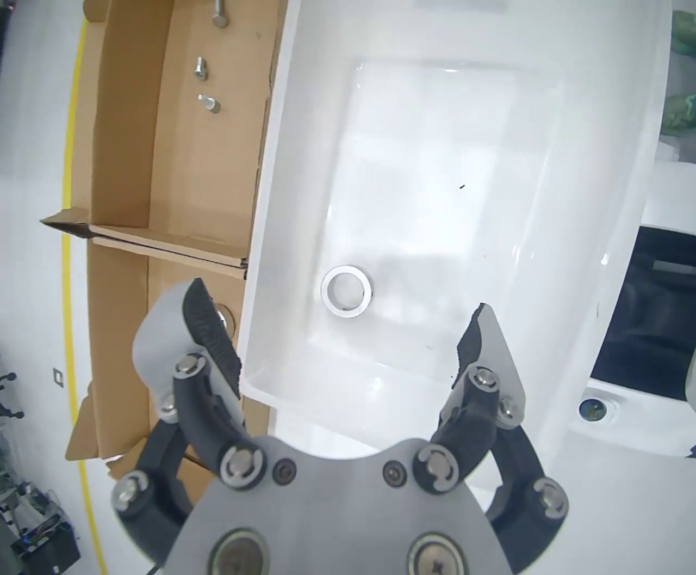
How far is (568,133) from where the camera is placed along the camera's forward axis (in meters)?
0.19

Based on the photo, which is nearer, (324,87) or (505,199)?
(505,199)

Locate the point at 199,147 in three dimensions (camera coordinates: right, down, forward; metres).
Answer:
(-0.160, -0.164, 0.290)

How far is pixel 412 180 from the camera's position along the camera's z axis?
0.744 feet

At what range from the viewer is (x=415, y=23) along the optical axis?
210mm

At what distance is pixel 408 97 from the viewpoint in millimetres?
220

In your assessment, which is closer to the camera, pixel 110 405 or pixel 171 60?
pixel 171 60

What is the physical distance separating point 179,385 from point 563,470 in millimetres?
938

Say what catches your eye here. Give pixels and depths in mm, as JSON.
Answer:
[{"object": "tray", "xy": [272, 179], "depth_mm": 166}]

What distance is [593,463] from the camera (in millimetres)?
587

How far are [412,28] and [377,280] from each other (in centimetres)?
22.3

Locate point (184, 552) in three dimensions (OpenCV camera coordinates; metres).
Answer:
(-0.030, 0.051, 0.046)

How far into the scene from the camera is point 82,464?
1.82m

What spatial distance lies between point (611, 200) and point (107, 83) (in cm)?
48.6

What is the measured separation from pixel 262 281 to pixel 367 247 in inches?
4.20

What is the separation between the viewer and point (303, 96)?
0.24 m

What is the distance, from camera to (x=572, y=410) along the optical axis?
0.706 feet

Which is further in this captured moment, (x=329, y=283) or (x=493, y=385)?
(x=329, y=283)
